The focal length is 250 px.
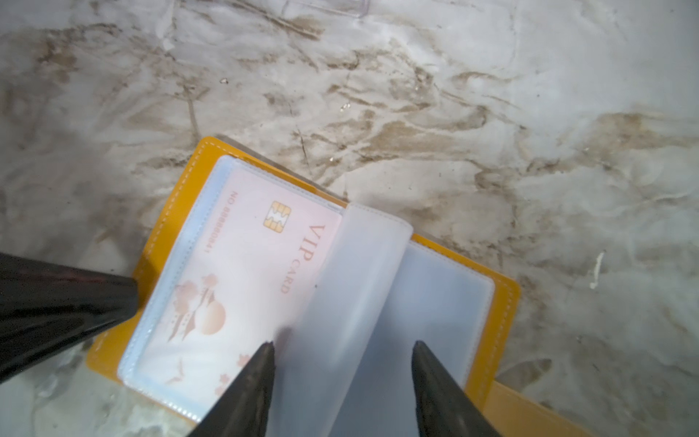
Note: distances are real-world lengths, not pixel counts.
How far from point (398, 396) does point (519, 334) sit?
62mm

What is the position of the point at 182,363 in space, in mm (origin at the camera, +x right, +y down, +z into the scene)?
(-63, 54, 96)

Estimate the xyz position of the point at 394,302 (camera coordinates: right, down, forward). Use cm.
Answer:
(2.1, 3.4, 10.3)

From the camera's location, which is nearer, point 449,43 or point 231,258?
point 231,258

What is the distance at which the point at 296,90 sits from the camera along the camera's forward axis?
127mm

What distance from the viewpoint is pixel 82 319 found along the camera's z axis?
0.282 feet

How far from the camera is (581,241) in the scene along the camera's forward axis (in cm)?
12.0

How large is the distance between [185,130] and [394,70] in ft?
0.365

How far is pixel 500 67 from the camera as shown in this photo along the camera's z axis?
13.4 cm

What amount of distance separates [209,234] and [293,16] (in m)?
0.118

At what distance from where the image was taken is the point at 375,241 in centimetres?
10.4

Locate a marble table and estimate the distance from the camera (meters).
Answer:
(491, 113), 0.129 meters

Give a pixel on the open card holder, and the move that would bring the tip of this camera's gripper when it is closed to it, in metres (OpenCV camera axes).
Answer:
[163, 242], offset (-0.080, -0.039, 0.015)

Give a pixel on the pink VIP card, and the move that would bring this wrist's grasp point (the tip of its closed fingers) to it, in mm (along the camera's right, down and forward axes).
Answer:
(245, 265), offset (-40, -31, 8)

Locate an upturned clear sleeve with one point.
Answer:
(363, 272)

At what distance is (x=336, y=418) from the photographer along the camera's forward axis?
0.097 meters

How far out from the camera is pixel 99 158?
0.386ft

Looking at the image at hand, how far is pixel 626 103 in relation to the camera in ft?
0.436

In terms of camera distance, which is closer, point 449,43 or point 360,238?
point 360,238

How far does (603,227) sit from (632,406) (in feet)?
0.244
